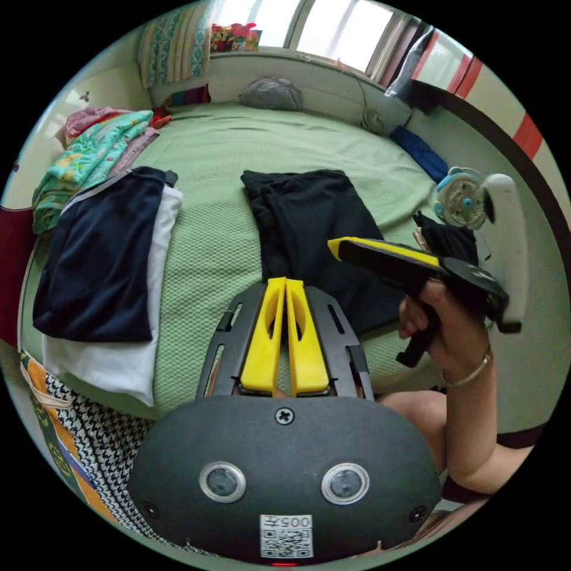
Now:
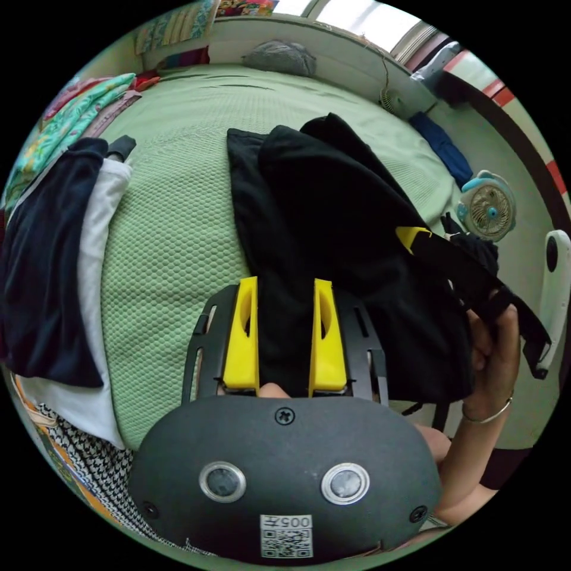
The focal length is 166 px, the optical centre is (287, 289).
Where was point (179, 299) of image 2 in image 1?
[223, 273]
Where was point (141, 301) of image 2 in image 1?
[196, 275]
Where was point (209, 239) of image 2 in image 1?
[241, 239]
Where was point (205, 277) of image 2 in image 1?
[240, 260]
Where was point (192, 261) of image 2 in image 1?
[232, 251]
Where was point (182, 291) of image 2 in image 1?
[225, 268]
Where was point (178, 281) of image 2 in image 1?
[223, 262]
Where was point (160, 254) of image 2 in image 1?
[210, 247]
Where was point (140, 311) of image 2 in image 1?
[195, 282]
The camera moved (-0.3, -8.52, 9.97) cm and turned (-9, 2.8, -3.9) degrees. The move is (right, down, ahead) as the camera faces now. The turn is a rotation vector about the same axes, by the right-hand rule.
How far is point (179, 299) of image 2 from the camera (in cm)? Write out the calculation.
In image 1: (223, 273)
Lens distortion: too large to triangulate
Depth ~ 15.1 cm
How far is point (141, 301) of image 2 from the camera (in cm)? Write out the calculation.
In image 1: (196, 275)
Lens distortion: too large to triangulate
Depth ~ 13.8 cm
